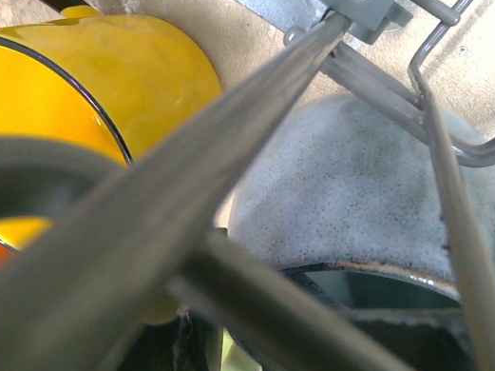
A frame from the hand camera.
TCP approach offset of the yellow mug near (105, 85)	1.1 cm
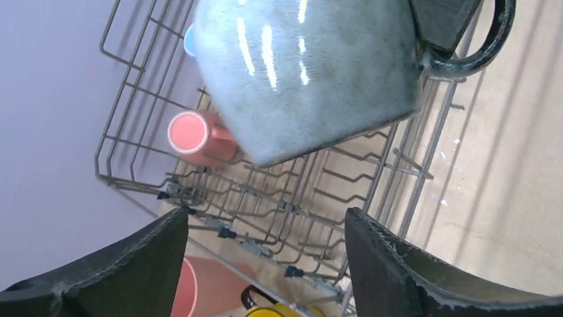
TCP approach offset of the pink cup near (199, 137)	25.6 cm
